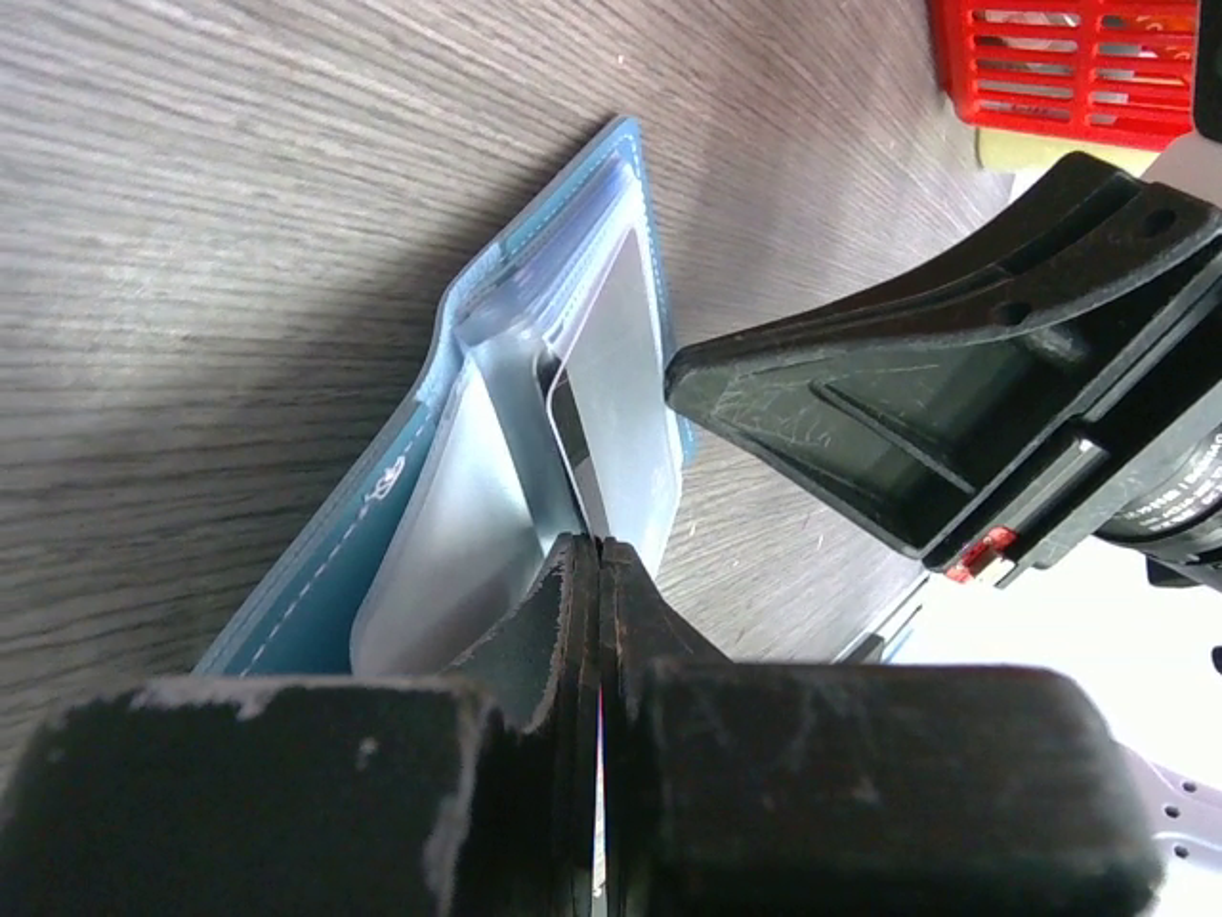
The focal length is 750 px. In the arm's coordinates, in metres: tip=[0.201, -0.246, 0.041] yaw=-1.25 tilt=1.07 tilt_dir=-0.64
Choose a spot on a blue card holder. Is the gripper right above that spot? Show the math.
Blue card holder: at (294, 621)
Where the gripper would land: (485, 520)
Offset right in the image ≈ -0.057 m
Offset up in the image ≈ 0.010 m, after correcting for the viewing angle (in raw pixels, the point is below the landing spot)
Image right, in the arm's axes = (cos(yaw), sin(yaw)) = (cos(-1.25), sin(-1.25)) = (0.315, -0.949)
Image up, in the arm's axes = (-sin(yaw), cos(yaw)) = (0.949, 0.315)
Move = offset right × image right + offset up × image up = -0.057 × (0.315, -0.949) + 0.010 × (0.949, 0.315) = (-0.008, 0.057) m
Goal = tip + move = (0.201, -0.246) + (-0.008, 0.057) = (0.193, -0.189) m
Distance to move = √((-0.008)² + 0.057²) = 0.058 m
Lined up (within 0.02 m)? 0.058 ≥ 0.02, so no
